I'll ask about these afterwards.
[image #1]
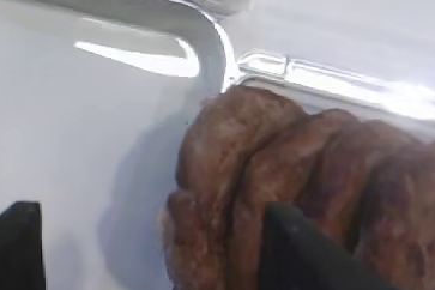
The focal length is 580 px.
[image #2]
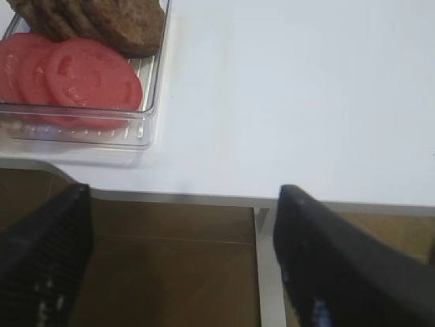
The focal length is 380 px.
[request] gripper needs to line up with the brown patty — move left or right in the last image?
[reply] Left.
